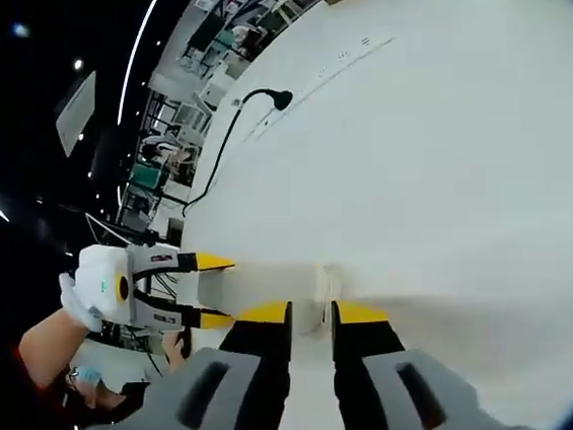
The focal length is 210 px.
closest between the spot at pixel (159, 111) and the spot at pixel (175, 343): The spot at pixel (175, 343)
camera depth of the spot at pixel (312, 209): 0.22m
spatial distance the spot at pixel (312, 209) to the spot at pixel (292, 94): 0.23m
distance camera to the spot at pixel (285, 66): 0.42m
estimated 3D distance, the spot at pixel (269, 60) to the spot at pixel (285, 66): 0.20m
